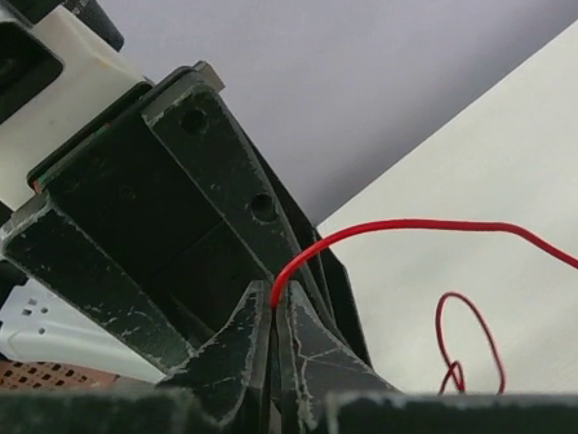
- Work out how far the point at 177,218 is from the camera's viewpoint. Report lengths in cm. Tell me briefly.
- 18.2 cm.
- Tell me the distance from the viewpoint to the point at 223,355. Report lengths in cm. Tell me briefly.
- The depth is 9.1 cm.
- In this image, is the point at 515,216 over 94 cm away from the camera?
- No
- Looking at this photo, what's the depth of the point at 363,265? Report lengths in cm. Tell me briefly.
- Approximately 63.4 cm.
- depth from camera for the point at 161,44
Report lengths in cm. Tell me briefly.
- 62.3 cm, roughly.
